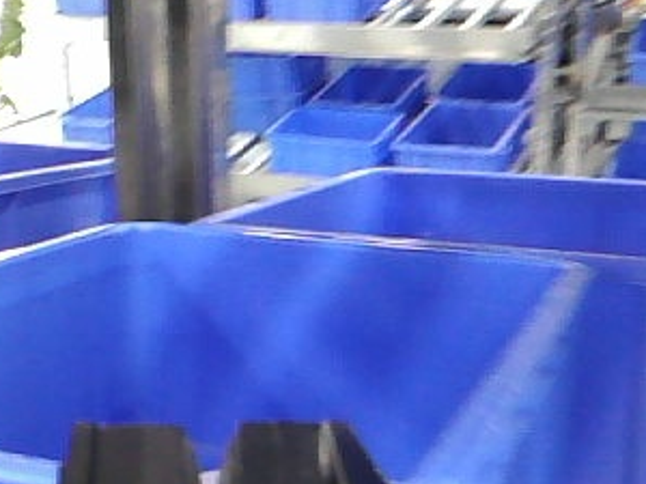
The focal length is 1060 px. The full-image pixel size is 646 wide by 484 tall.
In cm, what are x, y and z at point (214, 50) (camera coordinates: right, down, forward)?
(-10.4, -18.5, 100.6)

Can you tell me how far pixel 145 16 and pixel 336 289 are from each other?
367 mm

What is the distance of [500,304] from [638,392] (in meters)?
0.102

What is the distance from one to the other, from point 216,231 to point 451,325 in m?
0.173

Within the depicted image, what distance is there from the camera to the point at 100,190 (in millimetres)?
1086

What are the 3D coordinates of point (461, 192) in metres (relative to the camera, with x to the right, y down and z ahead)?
(0.140, -0.052, 1.110)

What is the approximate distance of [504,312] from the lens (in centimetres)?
67.2

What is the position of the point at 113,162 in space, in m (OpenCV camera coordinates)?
(-0.204, -0.079, 1.017)

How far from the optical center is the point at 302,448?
0.114 metres

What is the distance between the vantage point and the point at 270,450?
0.370 ft

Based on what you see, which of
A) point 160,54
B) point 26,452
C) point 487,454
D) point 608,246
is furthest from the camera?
point 608,246

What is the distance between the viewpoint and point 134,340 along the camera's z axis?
751mm

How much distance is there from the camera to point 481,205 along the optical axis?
110.6 cm

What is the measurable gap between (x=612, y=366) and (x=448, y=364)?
99 millimetres

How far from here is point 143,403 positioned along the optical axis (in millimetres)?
759

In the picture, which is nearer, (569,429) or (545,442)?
(545,442)

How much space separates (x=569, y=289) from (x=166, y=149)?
514 mm

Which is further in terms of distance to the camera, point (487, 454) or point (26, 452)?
point (26, 452)

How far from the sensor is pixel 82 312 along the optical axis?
2.278 ft

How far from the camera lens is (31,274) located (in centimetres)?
63.3

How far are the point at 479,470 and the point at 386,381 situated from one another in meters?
0.352

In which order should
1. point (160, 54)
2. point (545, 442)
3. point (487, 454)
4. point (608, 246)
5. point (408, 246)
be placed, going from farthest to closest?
1. point (608, 246)
2. point (160, 54)
3. point (408, 246)
4. point (545, 442)
5. point (487, 454)
